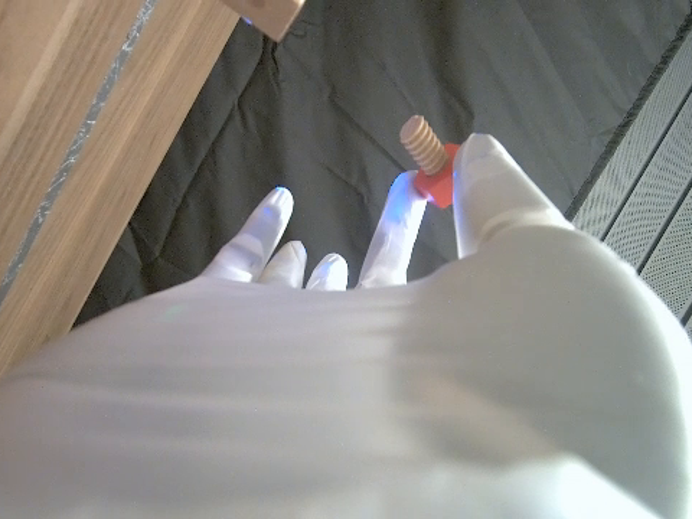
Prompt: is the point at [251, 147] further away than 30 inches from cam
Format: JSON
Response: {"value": false}

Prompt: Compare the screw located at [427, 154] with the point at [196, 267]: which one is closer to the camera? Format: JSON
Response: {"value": "screw located at [427, 154]"}

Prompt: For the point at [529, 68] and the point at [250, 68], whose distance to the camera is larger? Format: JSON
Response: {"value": "point at [529, 68]"}

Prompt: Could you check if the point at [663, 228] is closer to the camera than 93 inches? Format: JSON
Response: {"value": true}

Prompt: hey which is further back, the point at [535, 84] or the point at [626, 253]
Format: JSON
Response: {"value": "point at [626, 253]"}

